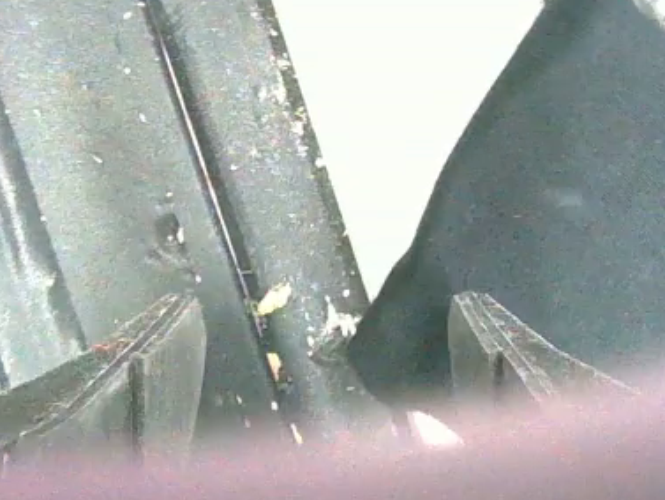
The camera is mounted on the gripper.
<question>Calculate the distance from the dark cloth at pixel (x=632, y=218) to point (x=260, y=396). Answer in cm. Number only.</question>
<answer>11.1</answer>
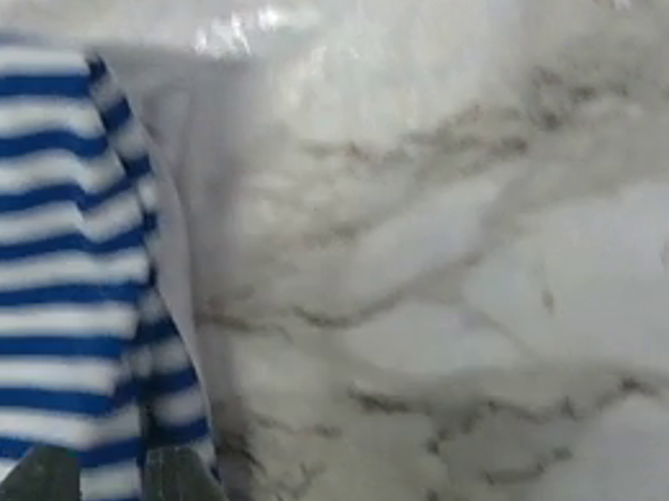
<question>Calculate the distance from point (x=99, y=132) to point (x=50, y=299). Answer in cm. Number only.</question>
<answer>3.1</answer>
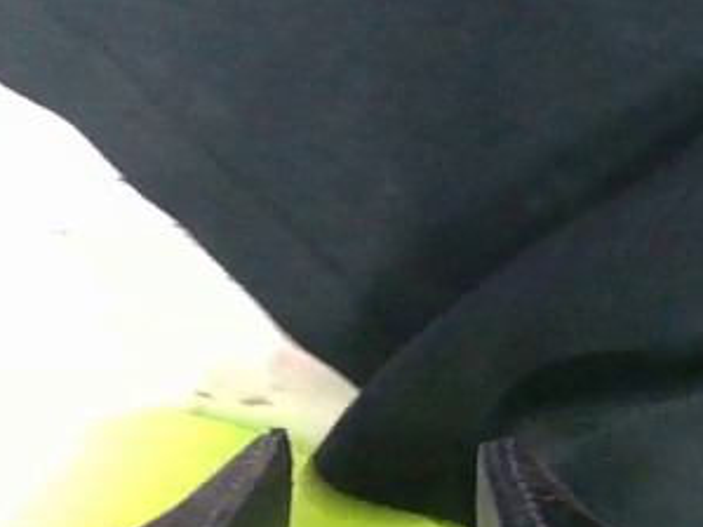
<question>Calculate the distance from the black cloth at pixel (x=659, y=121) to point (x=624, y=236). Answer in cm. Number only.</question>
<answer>1.9</answer>
